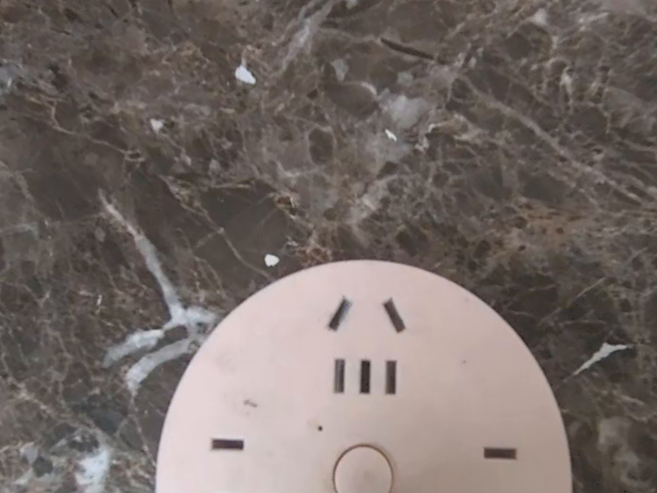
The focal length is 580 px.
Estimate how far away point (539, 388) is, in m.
0.142
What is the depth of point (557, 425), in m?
0.141
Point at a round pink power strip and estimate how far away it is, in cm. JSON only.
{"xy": [362, 428], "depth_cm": 14.2}
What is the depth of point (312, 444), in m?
0.141
